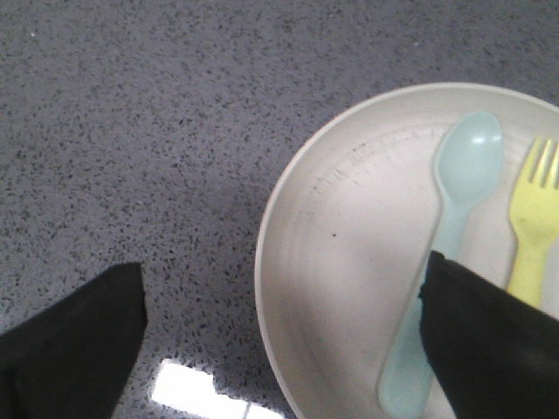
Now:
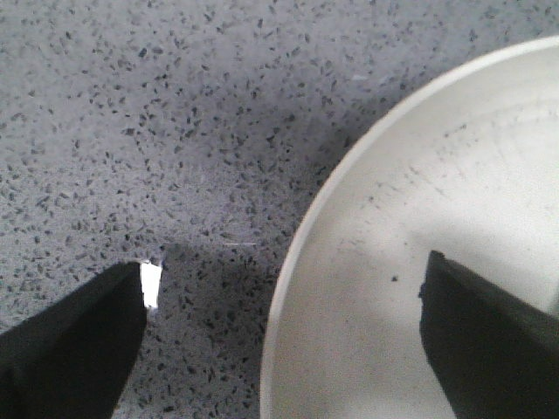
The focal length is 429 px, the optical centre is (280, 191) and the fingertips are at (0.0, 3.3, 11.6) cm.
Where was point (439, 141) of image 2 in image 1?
[351, 153]
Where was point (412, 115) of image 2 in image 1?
[329, 136]
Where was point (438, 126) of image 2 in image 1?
[348, 144]
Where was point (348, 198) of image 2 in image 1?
[300, 186]
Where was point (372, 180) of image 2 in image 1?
[313, 176]
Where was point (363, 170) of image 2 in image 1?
[306, 170]
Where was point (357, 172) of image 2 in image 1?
[302, 170]
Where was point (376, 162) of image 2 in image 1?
[313, 166]
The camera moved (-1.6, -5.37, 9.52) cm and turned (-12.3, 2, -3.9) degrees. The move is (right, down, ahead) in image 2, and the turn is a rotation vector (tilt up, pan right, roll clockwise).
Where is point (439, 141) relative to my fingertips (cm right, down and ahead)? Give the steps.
Match in image 1: (351, 153)
Lens distortion: small
With the camera's turn undone = (351, 153) rotated by (12.3, -2, 3.9) degrees = (344, 62)
Disparity in x = 344 - 439 = -95 px
Pixels from centre = 344 - 280 = 64 px
Depth = (focal length * move right - pixels from centre * move ahead) / disparity = (429 * (-1.6) - 64 * 9.52) / (-95) = (-686.4 - 609.28) / (-95) = -1295.68 / (-95) = 13.6 cm
Right of the camera = (x - centre x) * depth / focal length = (439 - 280) * 13.6 / 429 = 5.0 cm
Down from the camera = (y - centre y) * depth / focal length = (141 - 191) * 13.6 / 429 = -1.6 cm
From the fingertips = (right, down, depth) - fingertips = (5.0, -1.6, 13.6) - (0.0, 3.3, 11.6) = (5.0, -4.9, 2.0) cm
Between the fingers? no
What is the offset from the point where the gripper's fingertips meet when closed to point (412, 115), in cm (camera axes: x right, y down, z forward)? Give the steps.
Match in image 1: (329, 136)
Lens distortion: small
With the camera's turn undone = (329, 136) rotated by (12.3, -2, 3.9) degrees = (323, 42)
Disparity in x = 323 - 412 = -89 px
Pixels from centre = 323 - 280 = 43 px
Depth = (focal length * move right - pixels from centre * move ahead) / disparity = (429 * (-1.6) - 43 * 9.52) / (-89) = (-686.4 - 409.36) / (-89) = -1095.76 / (-89) = 12.3 cm
Right of the camera = (x - centre x) * depth / focal length = (412 - 280) * 12.3 / 429 = 3.8 cm
Down from the camera = (y - centre y) * depth / focal length = (115 - 191) * 12.3 / 429 = -2.2 cm
From the fingertips = (right, down, depth) - fingertips = (3.8, -2.2, 12.3) - (0.0, 3.3, 11.6) = (3.8, -5.5, 0.7) cm
Between the fingers? no
